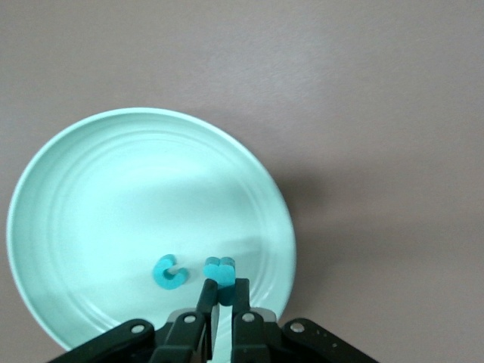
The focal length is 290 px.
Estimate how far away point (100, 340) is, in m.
0.10
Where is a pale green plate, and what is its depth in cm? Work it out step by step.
Pixel: (134, 185)
Edges: (7, 242), (282, 199)
Span in pixels = √((282 − 7)² + (242 − 199)²) = 278 px
True span ≈ 19.0 cm
Distance from the camera = focal length × true span ÷ span in pixels = 290 × 19.0 ÷ 278 = 19.8 cm
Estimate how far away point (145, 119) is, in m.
0.19
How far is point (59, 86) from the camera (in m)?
0.21
